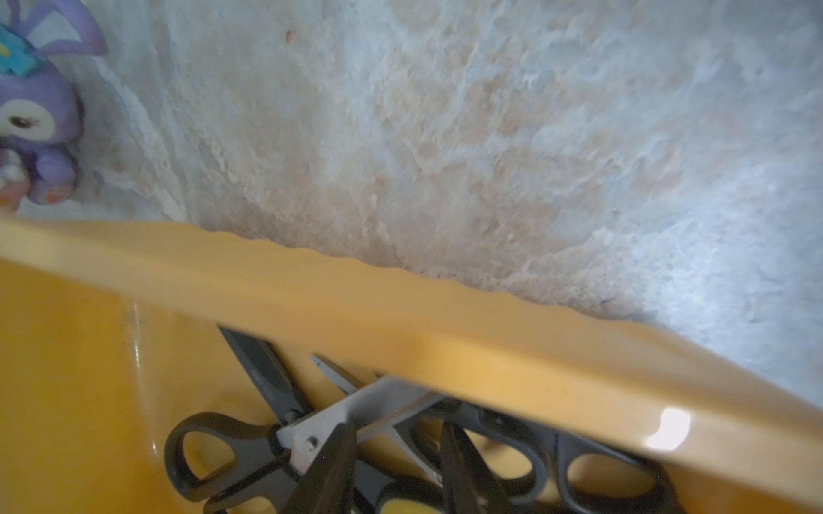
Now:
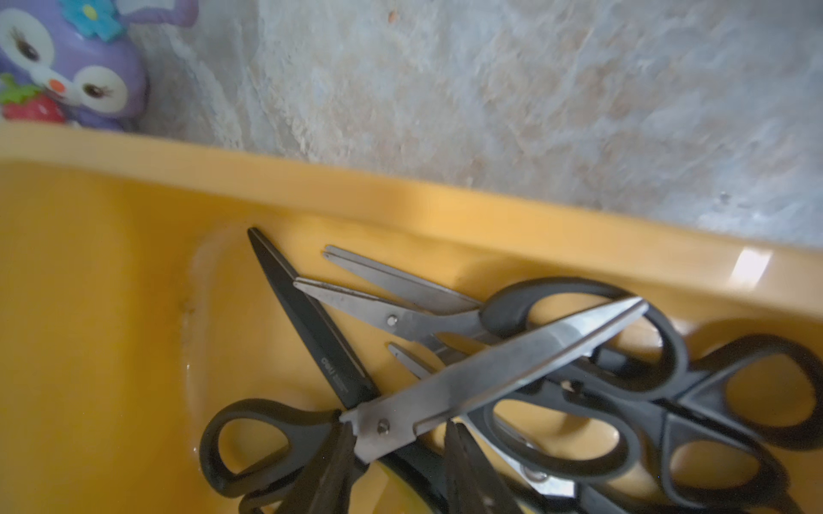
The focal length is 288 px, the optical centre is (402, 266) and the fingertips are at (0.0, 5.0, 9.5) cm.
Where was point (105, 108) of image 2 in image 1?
[35, 136]
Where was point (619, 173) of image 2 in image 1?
[512, 189]
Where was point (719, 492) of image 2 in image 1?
[615, 502]
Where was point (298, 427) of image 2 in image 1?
[240, 441]
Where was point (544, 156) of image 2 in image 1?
[441, 174]
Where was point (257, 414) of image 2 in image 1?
[208, 428]
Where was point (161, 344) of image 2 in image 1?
[111, 355]
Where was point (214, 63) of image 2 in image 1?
[137, 86]
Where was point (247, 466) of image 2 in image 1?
[209, 473]
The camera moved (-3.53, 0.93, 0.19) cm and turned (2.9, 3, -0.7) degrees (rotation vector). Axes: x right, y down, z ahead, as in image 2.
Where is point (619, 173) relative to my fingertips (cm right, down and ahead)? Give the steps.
In image 1: (512, 189)
Lens distortion: small
With the camera's turn undone = (512, 189) rotated by (-2.9, -3, 0.7) degrees = (495, 207)
Parallax in x = 495 - 619 = -124 px
Pixels from centre = 495 - 402 = 93 px
Depth = (focal length * move right - pixels from centre * move ahead) / parallax = (288 * (-3.53) - 93 * 0.19) / (-124) = (-1016.64 - 17.67) / (-124) = -1034.31 / (-124) = 8.3 cm
Right of the camera = (x - centre x) * depth / focal length = (619 - 402) * 8.3 / 288 = 6.3 cm
Down from the camera = (y - centre y) * depth / focal length = (173 - 266) * 8.3 / 288 = -2.7 cm
Offset = (right, down, depth) - fingertips = (6.3, -2.7, 8.3) - (0.0, 5.0, 9.5) = (6.3, -7.7, -1.2) cm
Between the fingers? no
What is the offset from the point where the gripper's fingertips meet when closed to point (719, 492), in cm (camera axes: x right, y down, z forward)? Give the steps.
In image 1: (615, 502)
Lens distortion: small
With the camera's turn undone = (615, 502) rotated by (-2.9, -3, 0.7) degrees = (598, 521)
Parallax in x = 598 - 719 = -121 px
Pixels from centre = 598 - 402 = 196 px
Depth = (focal length * move right - pixels from centre * move ahead) / parallax = (288 * (-3.53) - 196 * 0.19) / (-121) = (-1016.64 - 37.24) / (-121) = -1053.88 / (-121) = 8.7 cm
Right of the camera: about 9.6 cm
Down from the camera: about 6.4 cm
Offset = (right, down, depth) - fingertips = (9.6, 6.4, 8.7) - (0.0, 5.0, 9.5) = (9.6, 1.4, -0.8) cm
Between the fingers? no
